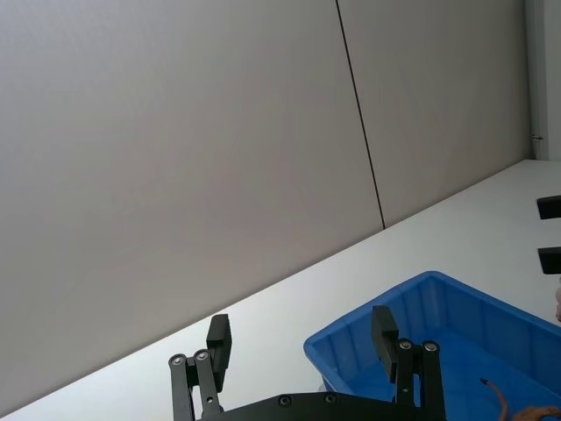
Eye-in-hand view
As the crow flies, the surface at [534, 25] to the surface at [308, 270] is 25.9 inches.
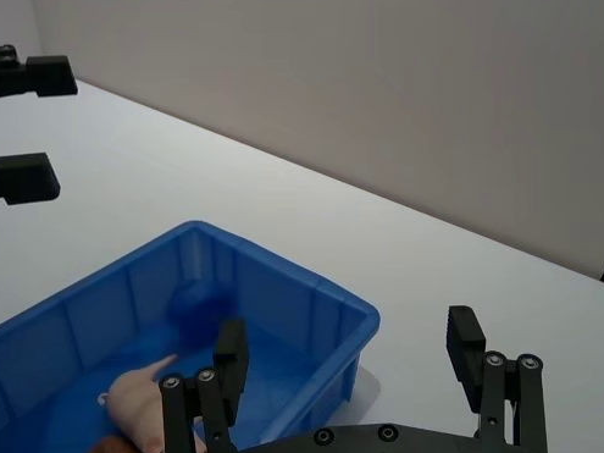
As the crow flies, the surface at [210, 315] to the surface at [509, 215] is 12.6 inches.
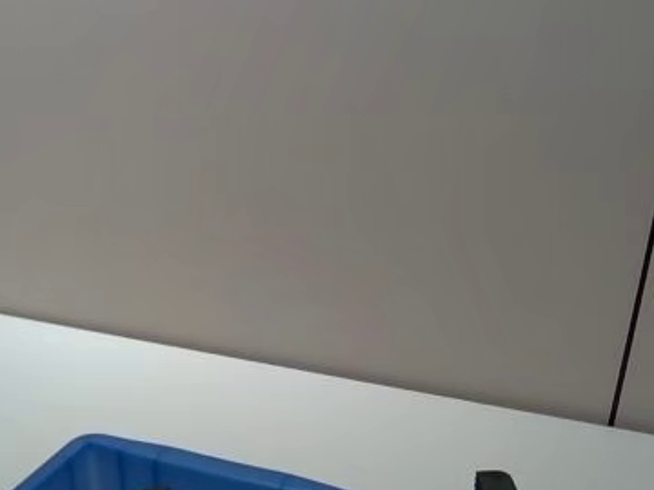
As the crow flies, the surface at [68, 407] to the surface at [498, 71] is 16.3 inches.
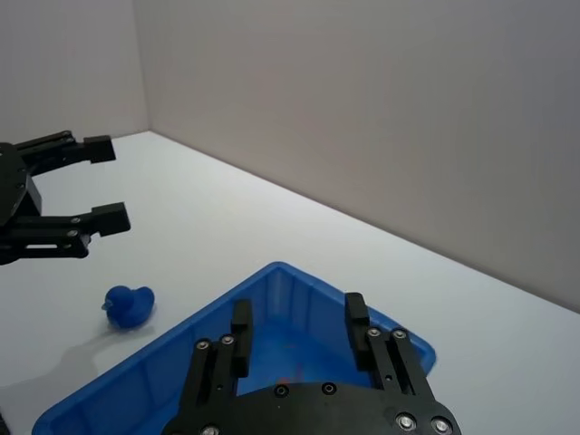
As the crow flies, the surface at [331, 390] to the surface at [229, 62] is 25.9 inches.
